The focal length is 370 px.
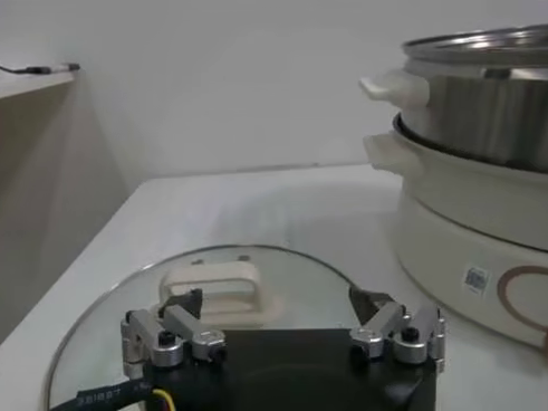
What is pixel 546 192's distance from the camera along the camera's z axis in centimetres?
23.8

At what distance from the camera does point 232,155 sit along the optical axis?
692 millimetres

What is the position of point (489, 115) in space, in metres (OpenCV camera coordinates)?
(0.141, -0.059, 0.246)

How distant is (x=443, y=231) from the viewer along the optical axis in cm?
30.9

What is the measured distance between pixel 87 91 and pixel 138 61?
112mm

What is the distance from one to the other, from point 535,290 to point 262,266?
0.24 metres

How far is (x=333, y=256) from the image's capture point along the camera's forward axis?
1.403ft

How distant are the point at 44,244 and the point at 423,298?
77.7 cm

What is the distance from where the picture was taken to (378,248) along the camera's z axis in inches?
17.12

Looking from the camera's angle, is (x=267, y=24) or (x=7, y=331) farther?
(x=7, y=331)

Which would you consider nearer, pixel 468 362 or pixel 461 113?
pixel 461 113

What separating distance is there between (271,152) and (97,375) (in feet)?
1.58

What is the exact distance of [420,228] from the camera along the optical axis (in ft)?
1.10

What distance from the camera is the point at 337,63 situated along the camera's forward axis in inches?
24.45

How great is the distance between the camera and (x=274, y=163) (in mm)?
697

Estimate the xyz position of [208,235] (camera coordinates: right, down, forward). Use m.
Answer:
(-0.090, 0.040, 0.492)

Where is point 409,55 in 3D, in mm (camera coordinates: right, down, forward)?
(114, -127, 316)

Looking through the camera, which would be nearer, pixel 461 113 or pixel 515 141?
pixel 515 141

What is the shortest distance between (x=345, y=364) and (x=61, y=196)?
75.0cm

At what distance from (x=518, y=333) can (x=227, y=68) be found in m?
0.55

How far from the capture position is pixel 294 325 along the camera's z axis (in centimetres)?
32.9

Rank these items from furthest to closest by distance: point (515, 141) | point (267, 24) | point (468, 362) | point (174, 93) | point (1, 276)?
point (1, 276)
point (174, 93)
point (267, 24)
point (468, 362)
point (515, 141)

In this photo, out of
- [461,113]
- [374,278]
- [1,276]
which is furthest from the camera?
[1,276]
